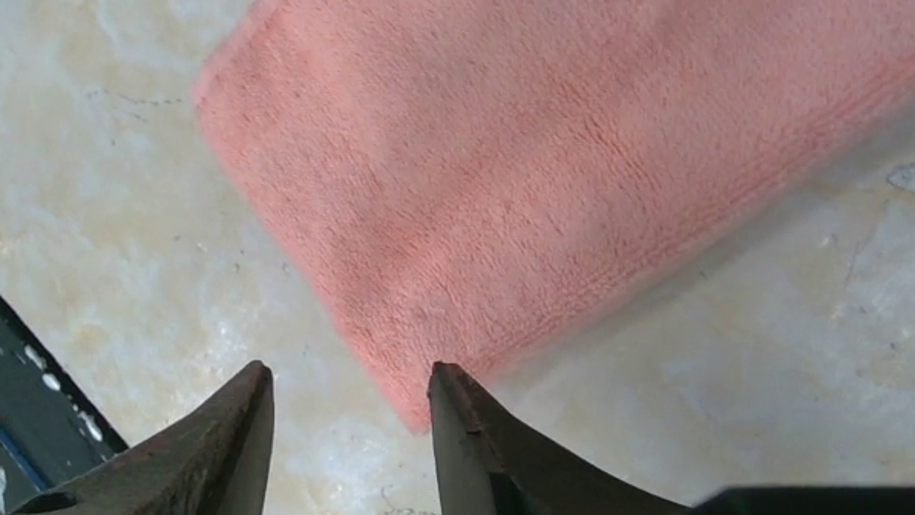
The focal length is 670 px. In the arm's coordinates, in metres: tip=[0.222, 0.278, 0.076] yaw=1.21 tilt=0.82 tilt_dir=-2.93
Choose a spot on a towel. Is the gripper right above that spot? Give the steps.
Towel: pixel (518, 94)
Where the gripper would land: (445, 324)
Gap right in the image ≈ 0.020 m
Gap up in the image ≈ 0.064 m
Image right, in the arm's axes = (cos(yaw), sin(yaw)) = (cos(1.21), sin(1.21)) = (0.353, 0.936)
Image up, in the arm's axes = (-sin(yaw), cos(yaw)) = (-0.936, 0.353)
Move = gap right × image right + gap up × image up = 0.020 × (0.353, 0.936) + 0.064 × (-0.936, 0.353) = (-0.053, 0.041) m
Goal = tip + move = (0.222, 0.278) + (-0.053, 0.041) = (0.169, 0.319) m
Length of the move = √((-0.053)² + 0.041²) = 0.067 m
Lined up (within 0.02 m)? 0.067 ≥ 0.02, so no
